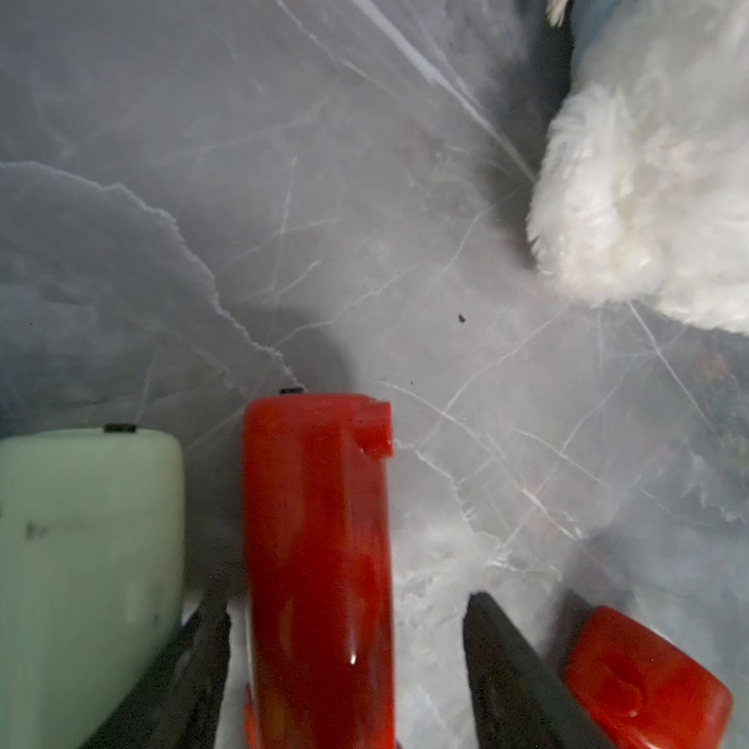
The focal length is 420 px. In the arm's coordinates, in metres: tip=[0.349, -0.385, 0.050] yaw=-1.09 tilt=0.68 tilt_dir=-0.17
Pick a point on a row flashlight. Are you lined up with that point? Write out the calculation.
Row flashlight: at (318, 518)
Where the gripper would land, going straight down: (356, 613)
Gap right in the picture ≈ -0.010 m
Gap up in the picture ≈ 0.022 m
Picture right, in the arm's axes = (cos(yaw), sin(yaw)) = (cos(-1.09), sin(-1.09)) = (0.462, -0.887)
Picture up, in the arm's axes = (-sin(yaw), cos(yaw)) = (0.887, 0.462)
Move = gap right × picture right + gap up × picture up = -0.010 × (0.462, -0.887) + 0.022 × (0.887, 0.462) = (0.015, 0.019) m
Goal = tip + move = (0.349, -0.385) + (0.015, 0.019) = (0.364, -0.366) m
Length of the move = √(0.015² + 0.019²) = 0.024 m
Lined up (within 0.02 m)? 0.024 ≥ 0.02, so no
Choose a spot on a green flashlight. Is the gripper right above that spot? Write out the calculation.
Green flashlight: at (68, 551)
Where the gripper would land, going straight down: (356, 613)
Gap right in the picture ≈ -0.054 m
Gap up in the picture ≈ 0.022 m
Picture right, in the arm's axes = (cos(yaw), sin(yaw)) = (cos(-1.09), sin(-1.09)) = (0.462, -0.887)
Picture up, in the arm's axes = (-sin(yaw), cos(yaw)) = (0.887, 0.462)
Move = gap right × picture right + gap up × picture up = -0.054 × (0.462, -0.887) + 0.022 × (0.887, 0.462) = (-0.005, 0.058) m
Goal = tip + move = (0.349, -0.385) + (-0.005, 0.058) = (0.344, -0.327) m
Length of the move = √((-0.005)² + 0.058²) = 0.058 m
Lined up (within 0.02 m)? 0.058 ≥ 0.02, so no
